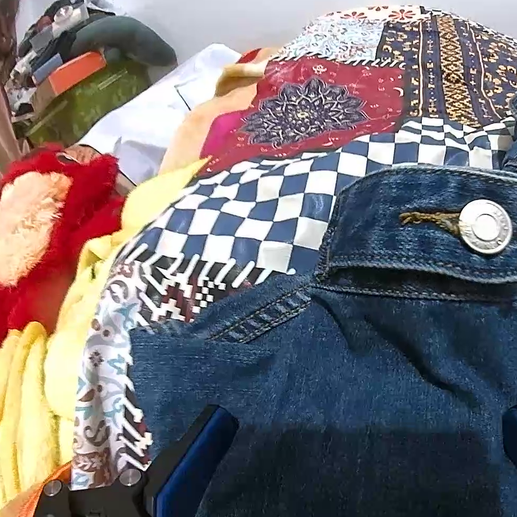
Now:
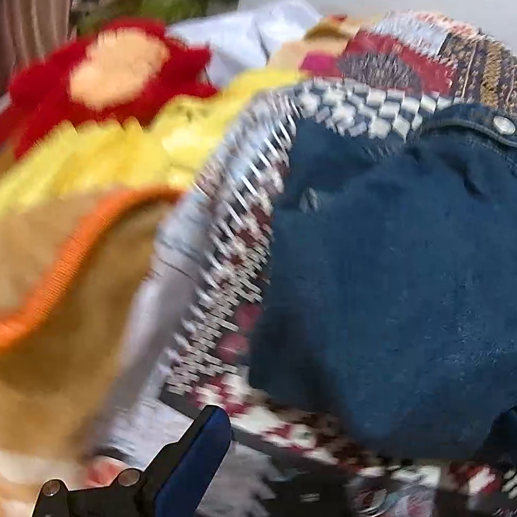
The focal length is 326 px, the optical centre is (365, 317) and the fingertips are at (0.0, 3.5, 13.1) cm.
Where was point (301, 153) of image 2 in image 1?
[146, 405]
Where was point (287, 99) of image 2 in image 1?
[136, 268]
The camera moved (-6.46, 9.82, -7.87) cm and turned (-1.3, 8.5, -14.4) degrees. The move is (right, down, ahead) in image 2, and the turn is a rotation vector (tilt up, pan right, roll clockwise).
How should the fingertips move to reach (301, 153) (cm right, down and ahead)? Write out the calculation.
Match in image 1: (146, 405)
Lens distortion: too large to triangulate
Depth ≈ 16.2 cm
Right of the camera ≈ -3.5 cm
Down from the camera ≈ -9.1 cm
Offset = (right, down, depth) − fingertips = (-3.5, -9.1, 16.2) − (0.0, 3.5, 13.1) = (-3.5, -12.6, 3.1) cm
Between the fingers? no
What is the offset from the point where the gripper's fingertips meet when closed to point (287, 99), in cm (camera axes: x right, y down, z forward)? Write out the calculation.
Match in image 1: (136, 268)
Lens distortion: too large to triangulate
Depth ≈ 19.5 cm
Right of the camera ≈ -5.7 cm
Down from the camera ≈ -16.0 cm
Offset = (right, down, depth) − fingertips = (-5.7, -16.0, 19.5) − (0.0, 3.5, 13.1) = (-5.7, -19.5, 6.4) cm
Between the fingers? no
